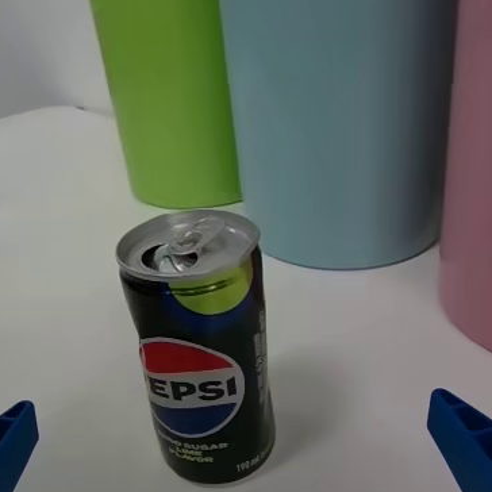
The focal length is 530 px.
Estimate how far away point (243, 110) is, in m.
0.345
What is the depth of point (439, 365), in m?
0.270
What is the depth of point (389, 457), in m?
0.224
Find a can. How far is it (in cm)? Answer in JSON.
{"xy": [195, 303], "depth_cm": 17.4}
